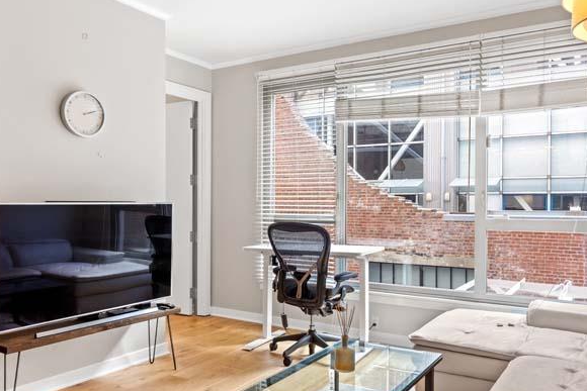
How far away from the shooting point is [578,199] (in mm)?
3558

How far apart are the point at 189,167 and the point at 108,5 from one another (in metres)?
2.03

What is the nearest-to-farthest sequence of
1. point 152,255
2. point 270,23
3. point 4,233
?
point 4,233 → point 152,255 → point 270,23

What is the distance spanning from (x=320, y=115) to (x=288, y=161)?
0.54m

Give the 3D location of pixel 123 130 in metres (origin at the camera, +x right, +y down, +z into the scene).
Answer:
(-1.24, -0.47, 3.73)

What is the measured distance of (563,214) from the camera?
3614 millimetres

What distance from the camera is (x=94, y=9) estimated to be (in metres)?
3.52

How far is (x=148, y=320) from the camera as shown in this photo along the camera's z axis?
362 centimetres

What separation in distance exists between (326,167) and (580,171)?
208 centimetres

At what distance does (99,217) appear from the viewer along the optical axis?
3.20 meters

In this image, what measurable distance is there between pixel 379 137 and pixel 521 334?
6.80 feet

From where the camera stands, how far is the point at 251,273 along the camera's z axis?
5.05 meters

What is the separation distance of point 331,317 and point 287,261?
96 cm

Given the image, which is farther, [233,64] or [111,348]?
[233,64]

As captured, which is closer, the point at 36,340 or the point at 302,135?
the point at 36,340

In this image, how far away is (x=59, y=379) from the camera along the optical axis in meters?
3.30

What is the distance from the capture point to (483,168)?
3.93 meters

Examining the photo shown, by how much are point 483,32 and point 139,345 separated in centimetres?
355

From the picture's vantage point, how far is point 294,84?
16.1ft

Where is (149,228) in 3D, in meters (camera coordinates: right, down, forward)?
(-0.99, 0.23, 3.50)

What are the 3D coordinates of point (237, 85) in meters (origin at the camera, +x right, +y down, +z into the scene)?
(-0.57, -1.12, 5.19)

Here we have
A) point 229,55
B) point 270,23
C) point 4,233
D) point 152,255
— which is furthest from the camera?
point 229,55

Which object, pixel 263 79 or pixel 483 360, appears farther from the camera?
pixel 263 79
